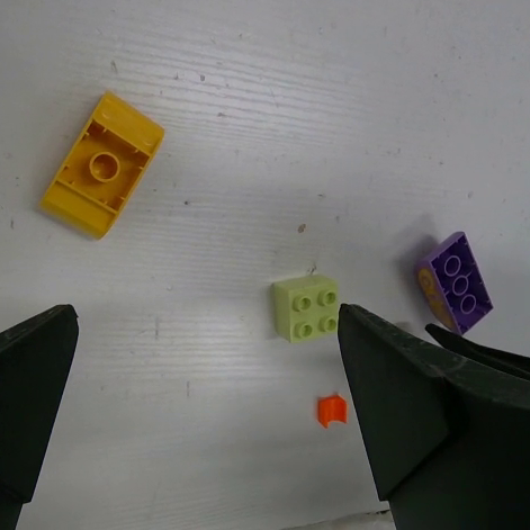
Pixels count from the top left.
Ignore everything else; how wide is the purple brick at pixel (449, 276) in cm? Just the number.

3.7

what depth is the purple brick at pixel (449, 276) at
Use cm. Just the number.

27.5

